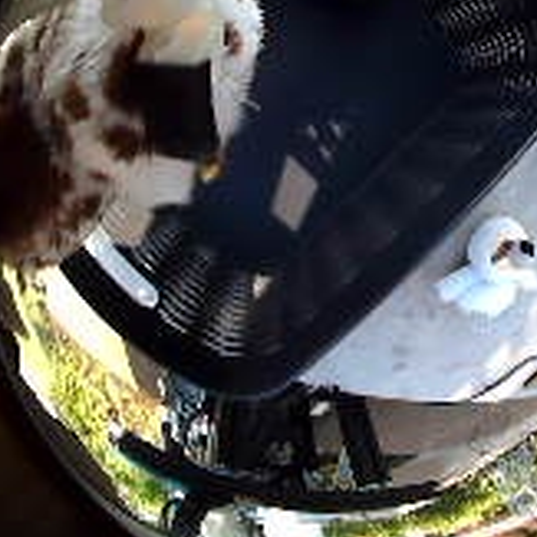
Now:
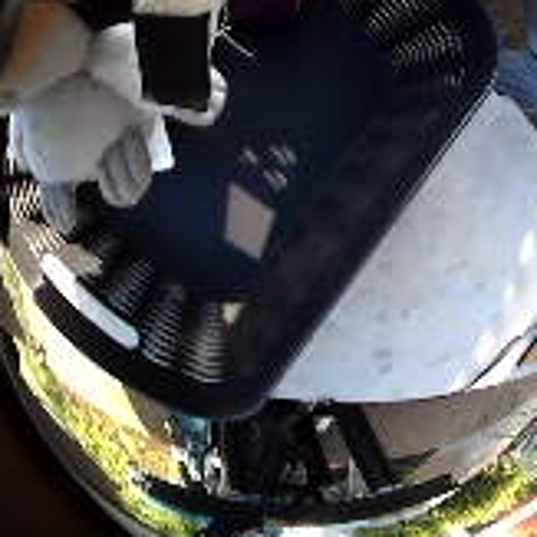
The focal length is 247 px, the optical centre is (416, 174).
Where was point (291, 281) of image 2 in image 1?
[337, 263]
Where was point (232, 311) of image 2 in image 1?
[261, 284]
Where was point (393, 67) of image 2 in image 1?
[467, 62]
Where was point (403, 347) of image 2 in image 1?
[422, 347]
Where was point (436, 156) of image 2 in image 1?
[515, 155]
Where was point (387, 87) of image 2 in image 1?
[454, 81]
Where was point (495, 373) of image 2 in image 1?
[502, 389]
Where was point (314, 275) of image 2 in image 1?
[366, 260]
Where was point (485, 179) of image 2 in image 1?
[534, 190]
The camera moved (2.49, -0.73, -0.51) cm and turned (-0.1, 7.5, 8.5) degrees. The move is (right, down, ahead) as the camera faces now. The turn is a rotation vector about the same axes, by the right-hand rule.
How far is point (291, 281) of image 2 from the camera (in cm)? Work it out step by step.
Match in image 1: (337, 263)
Lens distortion: too large to triangulate
Depth by eye ≈ 16.4 cm
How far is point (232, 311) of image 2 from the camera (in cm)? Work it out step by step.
Match in image 1: (261, 284)
Lens distortion: too large to triangulate
Depth by eye ≈ 19.1 cm
